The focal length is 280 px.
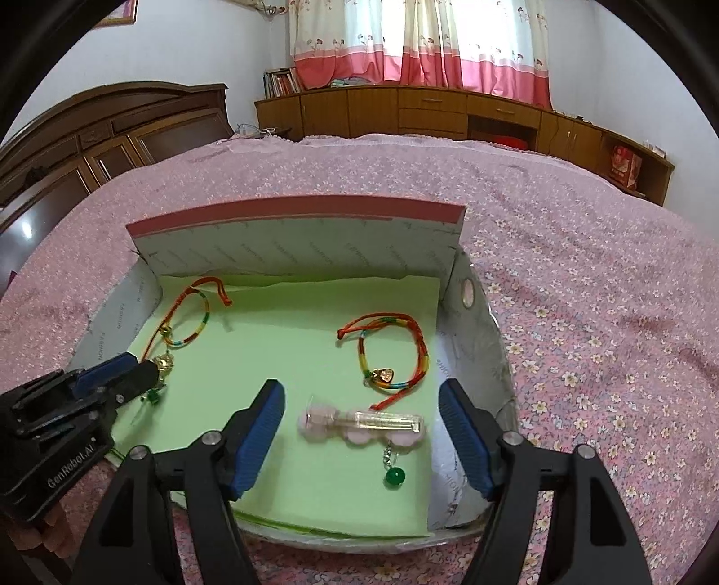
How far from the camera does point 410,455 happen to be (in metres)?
0.127

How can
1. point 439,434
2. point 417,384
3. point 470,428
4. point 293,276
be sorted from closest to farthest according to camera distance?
point 470,428 → point 439,434 → point 417,384 → point 293,276

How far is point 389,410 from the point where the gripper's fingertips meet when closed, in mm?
28

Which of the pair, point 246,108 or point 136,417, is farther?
point 246,108

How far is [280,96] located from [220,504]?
7.926ft

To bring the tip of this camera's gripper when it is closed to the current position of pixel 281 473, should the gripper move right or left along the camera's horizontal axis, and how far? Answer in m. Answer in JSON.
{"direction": "left", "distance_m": 0.042}

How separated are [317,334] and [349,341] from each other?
0.023 meters

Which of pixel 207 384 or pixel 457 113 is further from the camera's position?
pixel 457 113

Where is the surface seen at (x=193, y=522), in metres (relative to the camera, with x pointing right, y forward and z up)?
(-0.038, 0.040, -0.048)

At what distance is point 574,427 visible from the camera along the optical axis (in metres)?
0.115

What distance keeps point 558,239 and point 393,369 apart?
25.1 centimetres

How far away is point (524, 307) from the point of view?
18.8 centimetres

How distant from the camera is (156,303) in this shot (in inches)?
8.67

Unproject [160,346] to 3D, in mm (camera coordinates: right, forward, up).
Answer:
(-164, 183, -27)

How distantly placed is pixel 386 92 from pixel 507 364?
7.017ft

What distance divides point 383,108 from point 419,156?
66.39 inches

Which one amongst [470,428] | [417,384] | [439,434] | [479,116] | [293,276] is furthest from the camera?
[479,116]

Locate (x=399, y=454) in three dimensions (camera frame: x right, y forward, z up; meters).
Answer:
(0.020, 0.128, -0.072)

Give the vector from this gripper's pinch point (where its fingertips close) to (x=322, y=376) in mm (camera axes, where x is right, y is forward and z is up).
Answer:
(-24, 34, -2)

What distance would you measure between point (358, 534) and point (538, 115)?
7.870 ft

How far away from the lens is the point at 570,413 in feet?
0.399

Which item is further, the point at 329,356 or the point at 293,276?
the point at 293,276

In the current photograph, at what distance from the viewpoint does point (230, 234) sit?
0.577 feet

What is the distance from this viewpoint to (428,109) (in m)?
1.550

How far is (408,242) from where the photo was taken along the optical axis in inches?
6.44

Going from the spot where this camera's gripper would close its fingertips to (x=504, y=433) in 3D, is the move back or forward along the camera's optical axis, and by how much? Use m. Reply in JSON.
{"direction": "back", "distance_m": 0.055}

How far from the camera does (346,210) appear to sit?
15.3 cm
